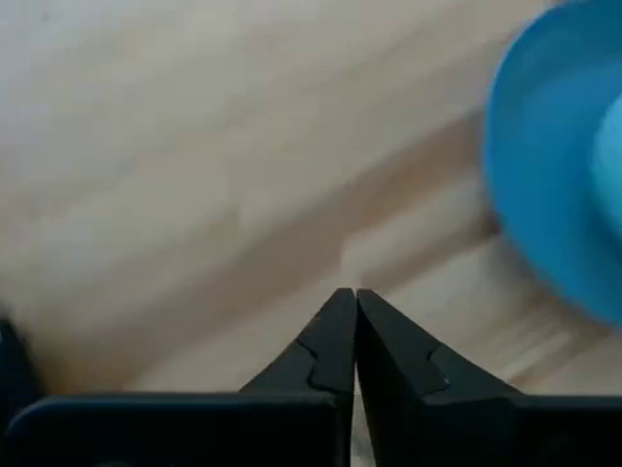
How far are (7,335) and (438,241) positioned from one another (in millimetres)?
277

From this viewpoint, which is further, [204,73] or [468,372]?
[204,73]

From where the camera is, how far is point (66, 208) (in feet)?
0.929

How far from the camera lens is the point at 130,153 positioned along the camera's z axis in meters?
0.291

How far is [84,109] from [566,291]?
1.164 ft

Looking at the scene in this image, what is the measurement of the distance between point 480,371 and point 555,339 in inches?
10.60

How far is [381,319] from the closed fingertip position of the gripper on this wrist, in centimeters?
2.4

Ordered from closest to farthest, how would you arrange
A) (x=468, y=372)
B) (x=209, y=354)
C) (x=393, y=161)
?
1. (x=468, y=372)
2. (x=209, y=354)
3. (x=393, y=161)

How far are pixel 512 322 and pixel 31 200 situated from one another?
0.337 metres

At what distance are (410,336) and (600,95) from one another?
331 millimetres

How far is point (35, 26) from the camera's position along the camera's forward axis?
301mm

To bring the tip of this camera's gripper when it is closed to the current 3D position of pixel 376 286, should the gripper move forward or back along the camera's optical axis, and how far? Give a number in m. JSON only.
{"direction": "forward", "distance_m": 0.176}

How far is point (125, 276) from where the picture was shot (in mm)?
278

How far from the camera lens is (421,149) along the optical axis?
0.302 meters

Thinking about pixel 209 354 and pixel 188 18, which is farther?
pixel 188 18

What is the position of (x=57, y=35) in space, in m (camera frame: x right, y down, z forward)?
(-0.179, -0.140, 0.301)

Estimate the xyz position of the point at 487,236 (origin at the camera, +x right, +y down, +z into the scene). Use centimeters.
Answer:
(12.6, 0.2, 29.4)

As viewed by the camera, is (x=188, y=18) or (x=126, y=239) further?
(x=188, y=18)

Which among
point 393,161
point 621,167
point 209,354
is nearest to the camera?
point 621,167

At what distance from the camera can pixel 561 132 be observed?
303 mm

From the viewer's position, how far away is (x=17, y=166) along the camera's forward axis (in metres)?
0.286

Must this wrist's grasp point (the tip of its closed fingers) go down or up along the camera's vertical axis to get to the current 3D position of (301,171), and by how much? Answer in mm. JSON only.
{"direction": "up", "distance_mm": 63}

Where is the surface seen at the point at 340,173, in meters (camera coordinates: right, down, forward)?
(0.021, -0.042, 0.296)

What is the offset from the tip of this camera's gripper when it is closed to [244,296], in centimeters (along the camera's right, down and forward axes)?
(-5.8, 2.2, 17.1)

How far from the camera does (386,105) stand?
1.002 feet

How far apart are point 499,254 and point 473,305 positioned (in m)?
0.041

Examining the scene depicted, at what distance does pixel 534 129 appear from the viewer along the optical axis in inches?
11.85
